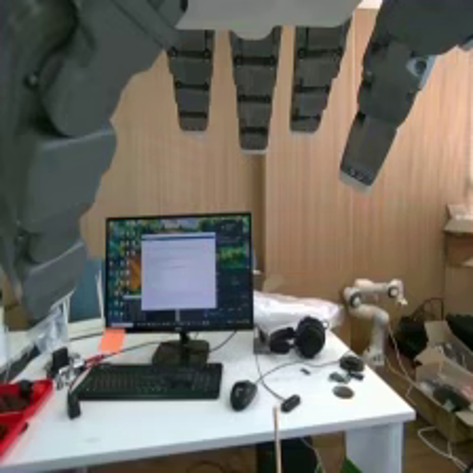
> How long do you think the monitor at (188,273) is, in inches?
21.0 inches
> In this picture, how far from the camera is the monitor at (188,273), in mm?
1065 millimetres
